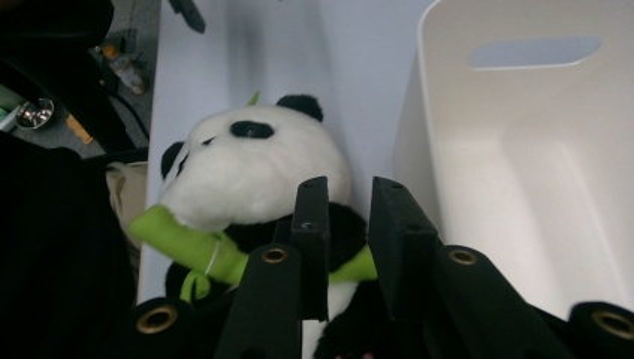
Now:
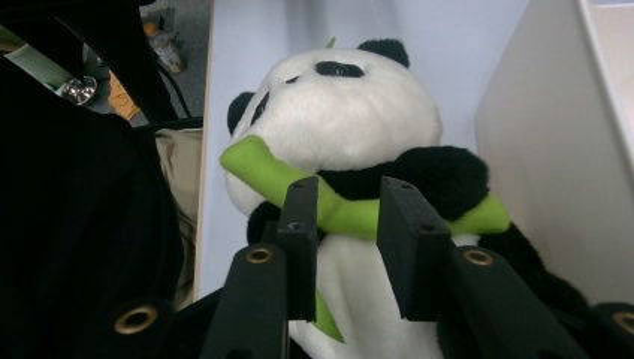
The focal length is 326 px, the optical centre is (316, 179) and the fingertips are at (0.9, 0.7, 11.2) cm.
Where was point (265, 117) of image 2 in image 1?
[182, 176]
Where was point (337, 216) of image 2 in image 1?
[234, 272]
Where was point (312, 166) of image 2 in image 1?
[224, 221]
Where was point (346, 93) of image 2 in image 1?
[251, 156]
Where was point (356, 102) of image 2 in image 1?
[260, 164]
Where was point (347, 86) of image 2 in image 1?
[254, 148]
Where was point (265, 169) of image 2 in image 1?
[167, 236]
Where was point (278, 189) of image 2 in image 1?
[181, 252]
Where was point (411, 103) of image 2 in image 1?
[314, 160]
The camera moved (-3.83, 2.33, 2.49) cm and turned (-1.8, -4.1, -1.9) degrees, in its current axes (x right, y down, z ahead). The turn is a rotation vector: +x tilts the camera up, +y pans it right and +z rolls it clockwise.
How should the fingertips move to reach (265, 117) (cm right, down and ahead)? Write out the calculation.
In image 1: (182, 176)
Lens distortion: small
Without the rotation = (182, 176) rotated by (1.8, 4.1, 1.9) degrees = (209, 162)
Shift in x = 209 - 265 = -56 px
Pixels from centre = 209 - 316 = -107 px
Depth = (focal length · move right - pixels from centre · move ahead) / shift = (326 · (-3.83) - (-107) · 2.49) / (-56) = (-1248.58 - (-266.43)) / (-56) = -982.15 / (-56) = 17.5 cm
Right of the camera = (x - centre x) · depth / focal length = (265 - 316) · 17.5 / 326 = -2.7 cm
Down from the camera = (y - centre y) · depth / focal length = (117 - 179) · 17.5 / 326 = -3.3 cm
Offset = (right, down, depth) - fingertips = (-2.7, -3.3, 17.5) - (0.9, 0.7, 11.2) = (-3.6, -4.0, 6.3) cm
Between the fingers? no
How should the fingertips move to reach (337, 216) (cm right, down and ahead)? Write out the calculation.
In image 1: (234, 272)
Lens distortion: small
Without the rotation = (234, 272) rotated by (1.8, 4.1, 1.9) degrees = (256, 257)
Shift in x = 256 - 337 = -81 px
Pixels from centre = 256 - 316 = -60 px
Depth = (focal length · move right - pixels from centre · move ahead) / shift = (326 · (-3.83) - (-60) · 2.49) / (-81) = (-1248.58 - (-149.4)) / (-81) = -1099.18 / (-81) = 13.6 cm
Right of the camera = (x - centre x) · depth / focal length = (337 - 316) · 13.6 / 326 = 0.9 cm
Down from the camera = (y - centre y) · depth / focal length = (216 - 179) · 13.6 / 326 = 1.5 cm
Offset = (right, down, depth) - fingertips = (0.9, 1.5, 13.6) - (0.9, 0.7, 11.2) = (0.0, 0.8, 2.4) cm
Between the fingers? no
